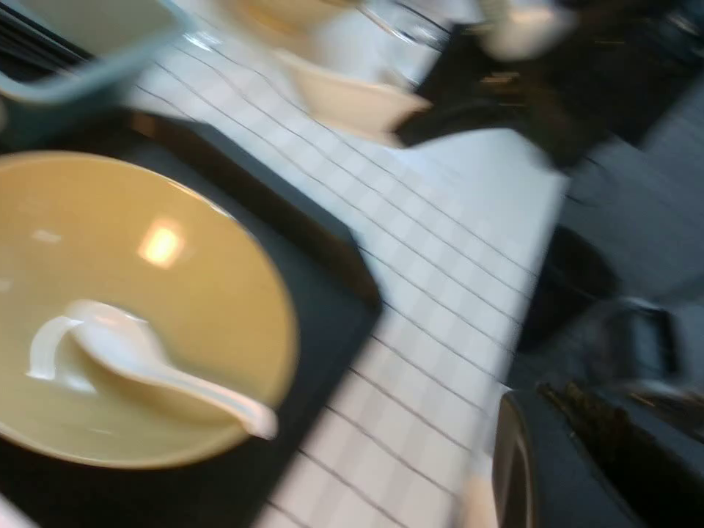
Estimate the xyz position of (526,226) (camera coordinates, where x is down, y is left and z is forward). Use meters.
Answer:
(-0.045, -0.207, 0.807)

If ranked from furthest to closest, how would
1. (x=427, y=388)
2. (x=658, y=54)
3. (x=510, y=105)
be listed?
1. (x=658, y=54)
2. (x=427, y=388)
3. (x=510, y=105)

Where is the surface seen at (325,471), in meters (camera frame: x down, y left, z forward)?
(0.146, 0.018, 0.464)

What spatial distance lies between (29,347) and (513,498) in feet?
1.245

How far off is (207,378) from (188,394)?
0.034 m

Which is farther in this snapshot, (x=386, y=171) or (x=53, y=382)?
(x=386, y=171)

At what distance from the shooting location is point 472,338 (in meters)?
0.628

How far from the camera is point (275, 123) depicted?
0.712m

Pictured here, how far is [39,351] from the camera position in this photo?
0.410m

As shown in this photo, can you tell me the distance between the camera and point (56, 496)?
14.57 inches

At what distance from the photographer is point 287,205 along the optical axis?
0.589 m

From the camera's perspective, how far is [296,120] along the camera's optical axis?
734 mm

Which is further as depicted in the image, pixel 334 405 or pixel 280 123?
pixel 280 123

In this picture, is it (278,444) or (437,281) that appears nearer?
(278,444)

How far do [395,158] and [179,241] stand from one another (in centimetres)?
36.4

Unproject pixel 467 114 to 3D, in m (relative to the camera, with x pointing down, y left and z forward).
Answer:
(-0.085, -0.065, 0.383)

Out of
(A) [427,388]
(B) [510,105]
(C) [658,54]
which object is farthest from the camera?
(C) [658,54]

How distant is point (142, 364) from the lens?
1.381 ft

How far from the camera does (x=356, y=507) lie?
456mm

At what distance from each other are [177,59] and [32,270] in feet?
1.190

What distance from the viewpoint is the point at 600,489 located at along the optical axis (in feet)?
0.283

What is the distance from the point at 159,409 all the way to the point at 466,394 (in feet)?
0.915

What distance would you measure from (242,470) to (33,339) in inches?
6.26
